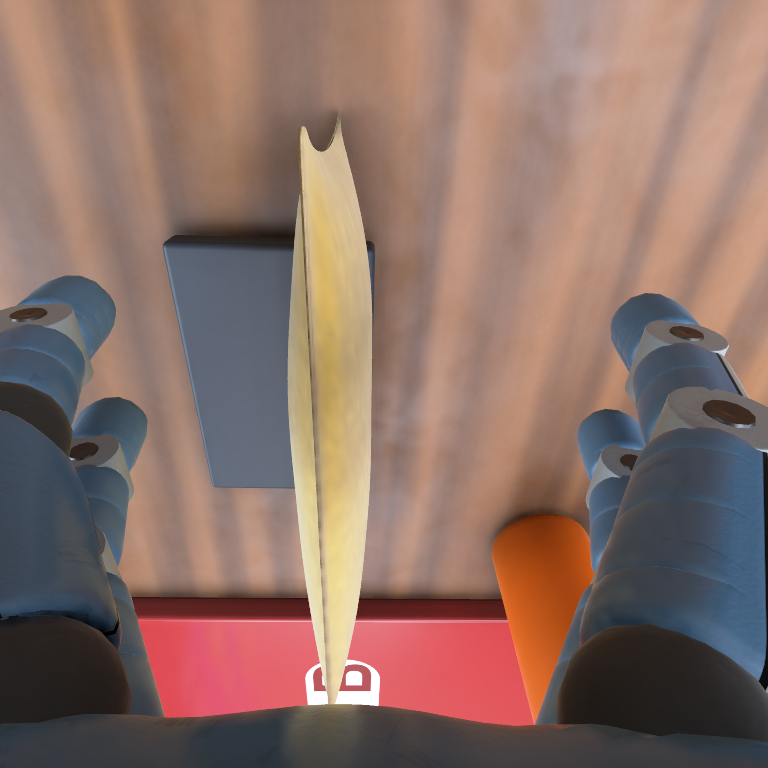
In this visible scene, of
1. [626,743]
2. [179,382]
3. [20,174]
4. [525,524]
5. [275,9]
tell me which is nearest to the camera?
[626,743]

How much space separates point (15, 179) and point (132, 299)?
6.3 centimetres

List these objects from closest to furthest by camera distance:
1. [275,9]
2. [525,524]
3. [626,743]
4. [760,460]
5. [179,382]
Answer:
[626,743]
[760,460]
[275,9]
[179,382]
[525,524]

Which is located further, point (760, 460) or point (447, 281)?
point (447, 281)

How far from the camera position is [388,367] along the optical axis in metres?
0.246

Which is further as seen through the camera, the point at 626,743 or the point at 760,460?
the point at 760,460

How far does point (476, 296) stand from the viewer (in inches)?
8.93

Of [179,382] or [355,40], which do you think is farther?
[179,382]

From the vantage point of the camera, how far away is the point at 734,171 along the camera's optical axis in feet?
0.654

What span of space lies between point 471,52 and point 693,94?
0.089m

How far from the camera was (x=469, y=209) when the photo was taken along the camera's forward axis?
0.675 ft

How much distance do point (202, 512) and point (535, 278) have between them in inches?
9.48

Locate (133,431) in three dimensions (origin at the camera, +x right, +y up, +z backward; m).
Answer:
(-0.071, -0.013, -0.133)

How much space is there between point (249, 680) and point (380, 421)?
10.23 inches

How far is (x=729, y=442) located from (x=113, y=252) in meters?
0.235

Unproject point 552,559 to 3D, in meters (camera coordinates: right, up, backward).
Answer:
(0.097, -0.101, -0.272)

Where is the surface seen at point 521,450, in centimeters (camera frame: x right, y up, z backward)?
(8.1, -3.9, -27.7)

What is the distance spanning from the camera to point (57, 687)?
0.128ft

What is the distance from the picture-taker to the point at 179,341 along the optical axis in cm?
23.7

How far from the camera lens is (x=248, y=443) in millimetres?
252

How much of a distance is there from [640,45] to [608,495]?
0.170 metres

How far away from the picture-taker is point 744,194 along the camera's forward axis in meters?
0.204

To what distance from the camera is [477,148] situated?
19.3cm
